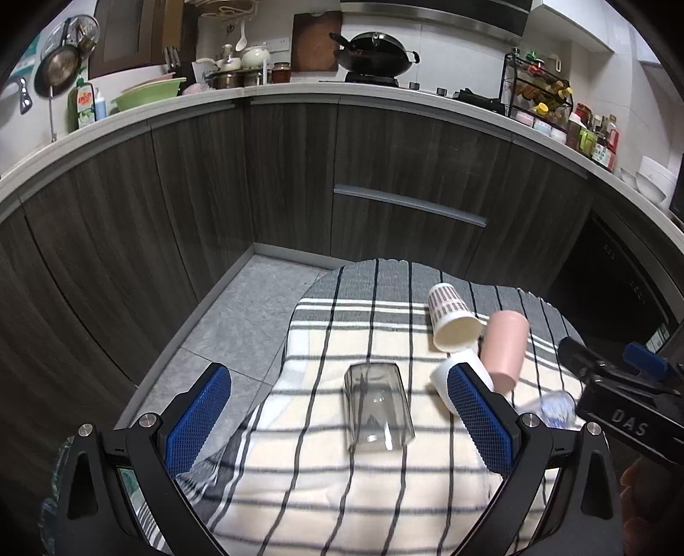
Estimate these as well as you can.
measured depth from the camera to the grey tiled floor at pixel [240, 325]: 39 inches
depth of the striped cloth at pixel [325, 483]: 9 inches
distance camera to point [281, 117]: 31 inches
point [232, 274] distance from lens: 44 inches
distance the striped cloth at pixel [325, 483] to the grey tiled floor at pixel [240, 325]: 33 inches
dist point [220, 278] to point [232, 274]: 4 inches
